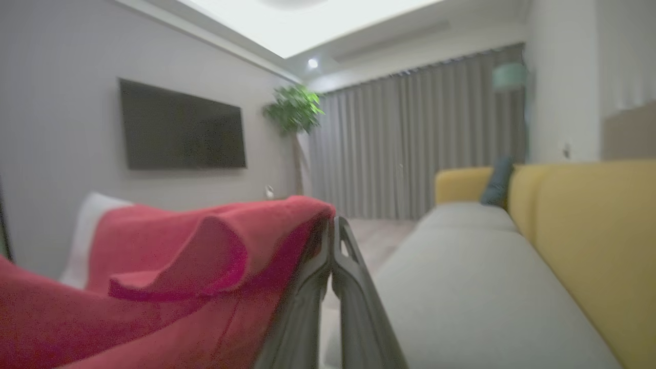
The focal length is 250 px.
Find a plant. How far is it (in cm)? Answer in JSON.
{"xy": [294, 109], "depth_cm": 348.3}
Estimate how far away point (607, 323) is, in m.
0.50
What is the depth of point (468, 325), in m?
0.53
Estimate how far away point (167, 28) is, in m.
2.40
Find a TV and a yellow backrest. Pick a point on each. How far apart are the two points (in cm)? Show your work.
TV: at (179, 128), depth ≈ 241.4 cm
Yellow backrest: at (589, 230), depth ≈ 63.3 cm
Offset across the image ≈ 226.8 cm
Depth offset = 241.4 − 63.3 = 178.1 cm
Straight-line distance = √(offset across the image² + depth offset²) = √(226.8² + 178.1²) = 288.4 cm
